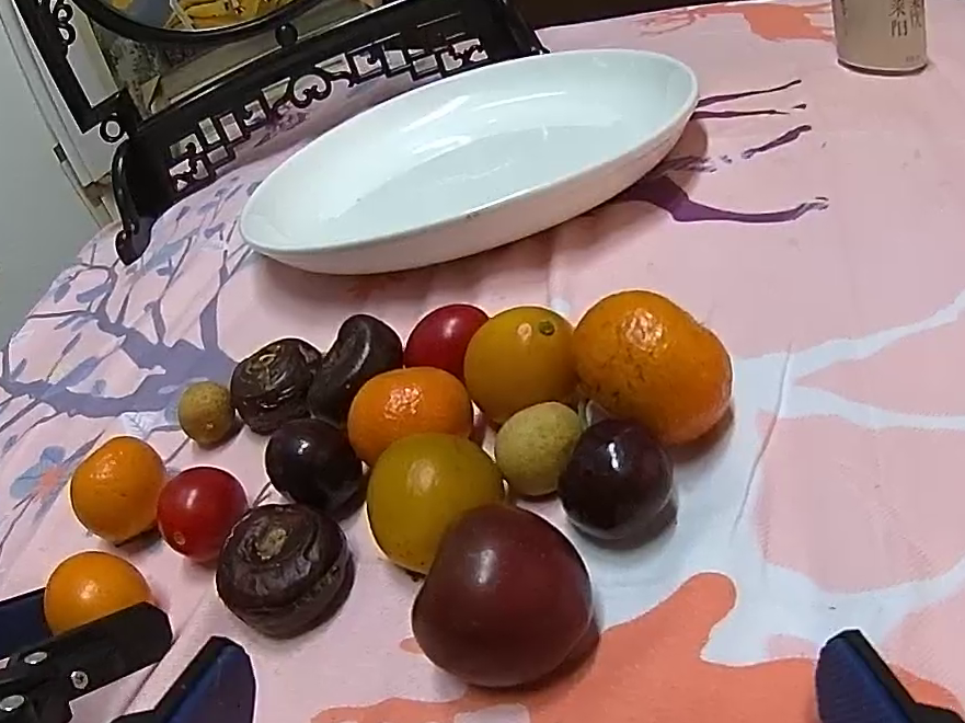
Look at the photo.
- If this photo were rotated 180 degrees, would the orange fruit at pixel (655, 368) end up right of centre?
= no
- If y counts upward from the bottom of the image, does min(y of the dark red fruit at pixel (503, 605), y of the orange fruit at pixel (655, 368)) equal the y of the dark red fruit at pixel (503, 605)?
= yes
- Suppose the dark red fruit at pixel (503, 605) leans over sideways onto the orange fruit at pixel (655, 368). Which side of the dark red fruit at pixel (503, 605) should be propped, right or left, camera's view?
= right
